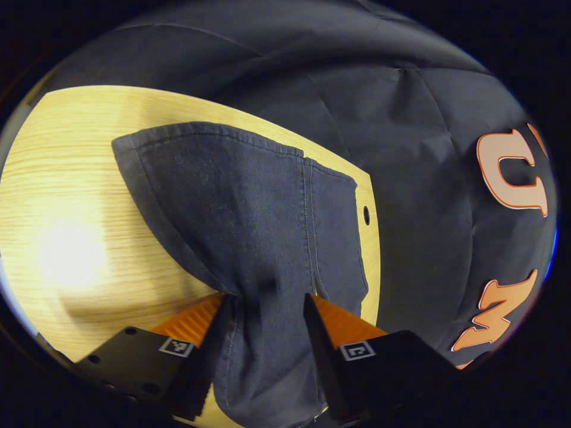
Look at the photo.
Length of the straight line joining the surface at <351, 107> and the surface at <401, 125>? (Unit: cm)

About 19.4 cm, straight-line.

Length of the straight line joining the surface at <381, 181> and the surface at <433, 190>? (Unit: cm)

About 20.2 cm, straight-line.

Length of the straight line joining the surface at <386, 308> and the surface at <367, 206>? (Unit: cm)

About 46.7 cm, straight-line.

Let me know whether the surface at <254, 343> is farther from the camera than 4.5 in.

yes

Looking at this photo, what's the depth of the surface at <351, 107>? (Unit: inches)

22.4 in or so.

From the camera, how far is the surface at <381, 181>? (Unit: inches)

Looks like 24.6 in.

